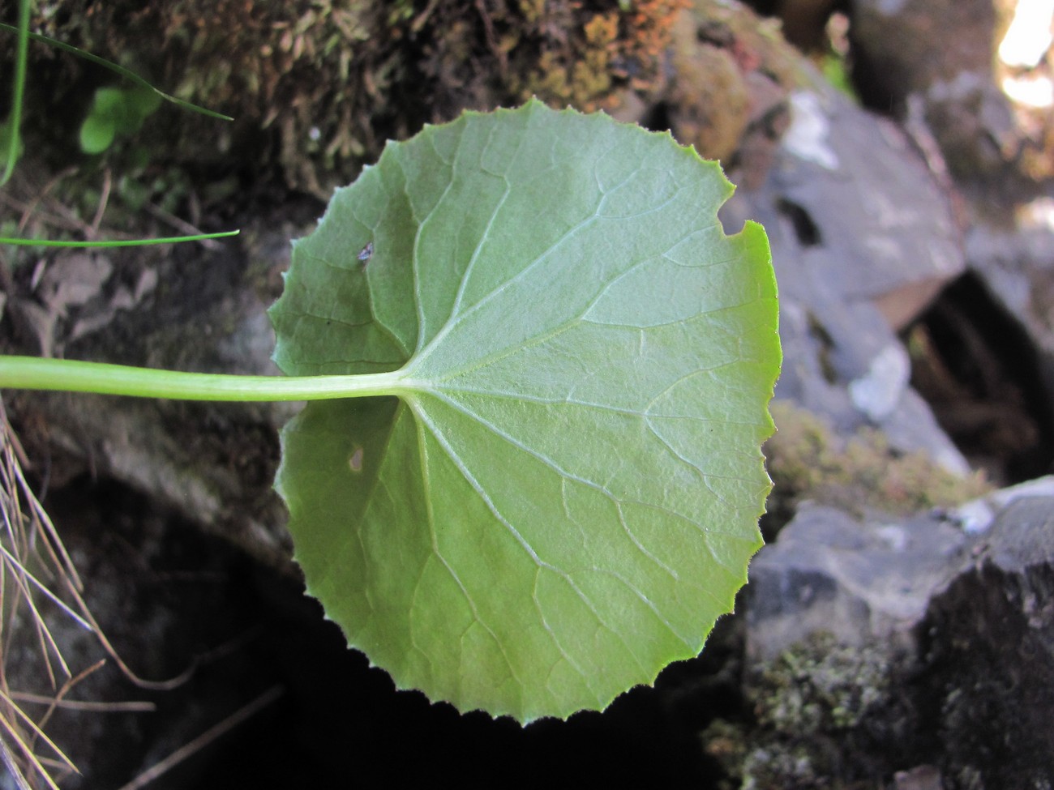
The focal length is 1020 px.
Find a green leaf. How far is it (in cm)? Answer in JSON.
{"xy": [528, 409], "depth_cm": 13.2}
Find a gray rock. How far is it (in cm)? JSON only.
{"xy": [854, 264], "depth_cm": 24.4}
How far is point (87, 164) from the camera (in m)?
0.172
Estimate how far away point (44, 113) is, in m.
0.164
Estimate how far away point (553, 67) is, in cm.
17.6
